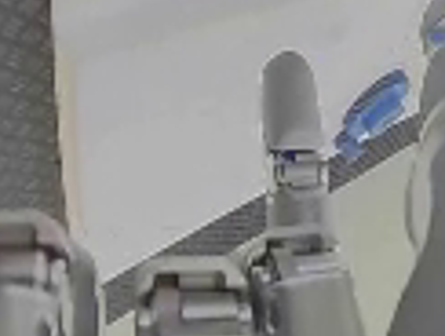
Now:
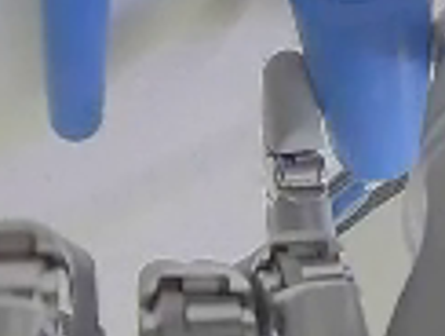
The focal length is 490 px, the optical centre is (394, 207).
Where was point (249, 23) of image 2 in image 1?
out of view
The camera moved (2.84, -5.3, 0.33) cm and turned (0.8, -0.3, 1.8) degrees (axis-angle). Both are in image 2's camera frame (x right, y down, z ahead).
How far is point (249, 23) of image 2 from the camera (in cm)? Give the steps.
Match in image 1: out of view, so can't triangulate
Depth ~ 15.0 cm
